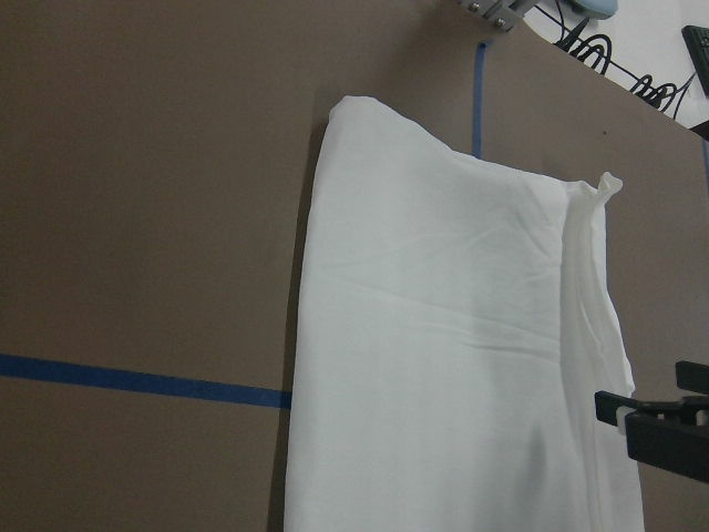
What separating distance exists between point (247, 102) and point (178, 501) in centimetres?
24.8

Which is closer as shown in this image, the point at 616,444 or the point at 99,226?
the point at 99,226

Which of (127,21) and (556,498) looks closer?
(127,21)

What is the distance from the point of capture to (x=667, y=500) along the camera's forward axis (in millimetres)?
467

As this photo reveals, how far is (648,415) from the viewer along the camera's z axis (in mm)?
319

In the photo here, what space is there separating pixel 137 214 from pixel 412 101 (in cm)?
24.5

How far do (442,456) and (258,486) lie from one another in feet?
0.424

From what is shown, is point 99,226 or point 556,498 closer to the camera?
point 99,226

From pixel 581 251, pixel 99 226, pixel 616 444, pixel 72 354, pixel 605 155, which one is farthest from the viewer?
pixel 605 155

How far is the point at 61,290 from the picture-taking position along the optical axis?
0.265 m

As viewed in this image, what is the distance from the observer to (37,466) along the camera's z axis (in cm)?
24.2

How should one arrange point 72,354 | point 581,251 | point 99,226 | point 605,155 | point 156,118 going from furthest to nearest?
1. point 605,155
2. point 581,251
3. point 156,118
4. point 99,226
5. point 72,354

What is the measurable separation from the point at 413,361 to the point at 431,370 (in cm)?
1.6

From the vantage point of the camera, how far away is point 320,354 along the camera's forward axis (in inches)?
12.73

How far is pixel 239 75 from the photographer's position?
0.351 metres

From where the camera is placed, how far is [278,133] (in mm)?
356

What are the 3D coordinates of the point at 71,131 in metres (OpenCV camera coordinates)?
(-0.158, -0.077, 0.287)

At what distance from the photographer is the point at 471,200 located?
0.426 meters

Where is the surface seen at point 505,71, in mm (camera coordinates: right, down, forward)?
(147, -193, 503)

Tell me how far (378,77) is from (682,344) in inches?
16.58

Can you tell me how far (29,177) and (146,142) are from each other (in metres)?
0.066

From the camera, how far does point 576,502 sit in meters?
0.403

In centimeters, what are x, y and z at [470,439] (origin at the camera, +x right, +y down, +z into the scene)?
(8.2, 12.1, 36.7)
